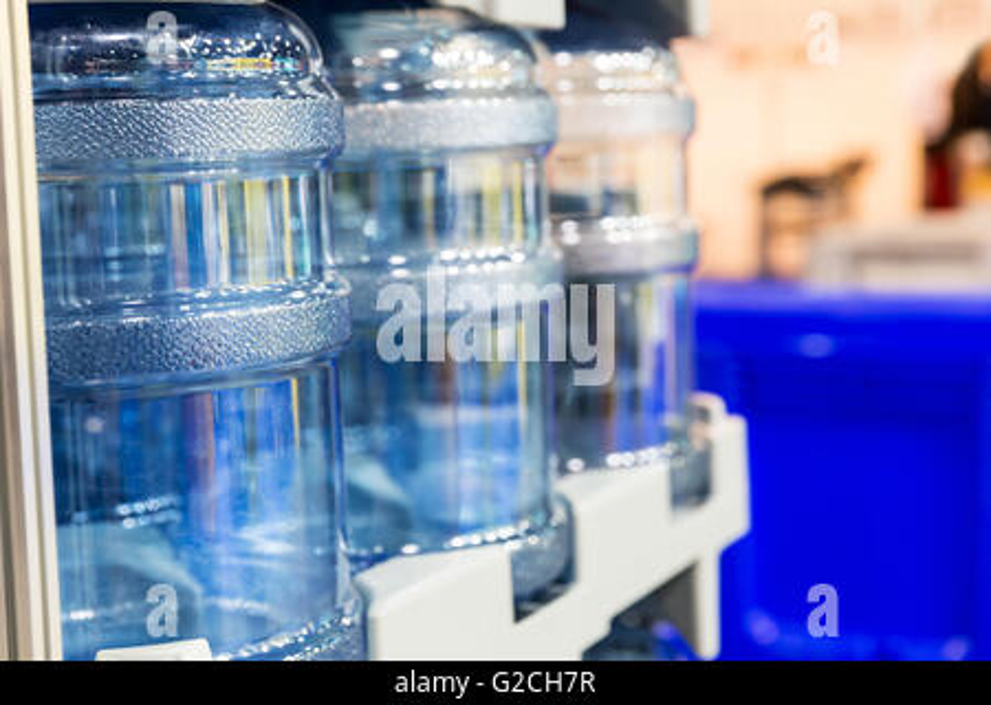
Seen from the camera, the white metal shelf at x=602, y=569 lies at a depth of 1.73 m.
